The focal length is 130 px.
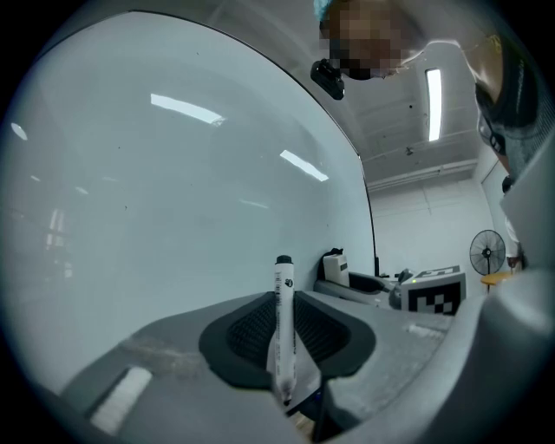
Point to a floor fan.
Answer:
(487, 254)

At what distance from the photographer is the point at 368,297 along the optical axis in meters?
0.125

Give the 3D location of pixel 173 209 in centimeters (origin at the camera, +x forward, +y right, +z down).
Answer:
(9.3, -8.9, -1.2)

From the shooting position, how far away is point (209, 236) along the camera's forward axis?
11.1 centimetres

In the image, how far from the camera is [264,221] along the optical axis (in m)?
0.154

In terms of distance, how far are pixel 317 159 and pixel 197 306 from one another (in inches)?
12.86

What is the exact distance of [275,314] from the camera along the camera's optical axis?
98 millimetres

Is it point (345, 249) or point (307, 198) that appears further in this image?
point (345, 249)

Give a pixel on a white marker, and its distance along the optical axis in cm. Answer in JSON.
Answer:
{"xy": [284, 316], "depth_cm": 9.7}

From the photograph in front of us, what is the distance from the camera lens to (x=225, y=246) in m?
0.120

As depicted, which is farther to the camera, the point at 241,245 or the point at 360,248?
the point at 360,248

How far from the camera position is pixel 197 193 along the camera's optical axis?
0.352 ft

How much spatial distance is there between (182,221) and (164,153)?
0.217 ft

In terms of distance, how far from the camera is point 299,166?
219mm

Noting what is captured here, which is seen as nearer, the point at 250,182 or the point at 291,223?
the point at 250,182

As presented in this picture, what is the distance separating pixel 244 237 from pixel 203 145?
10.7cm

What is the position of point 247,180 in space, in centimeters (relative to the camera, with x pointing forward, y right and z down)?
(14.5, -3.6, -5.0)

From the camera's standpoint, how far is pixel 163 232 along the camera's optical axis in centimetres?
8.6

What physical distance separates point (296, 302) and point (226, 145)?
176 millimetres
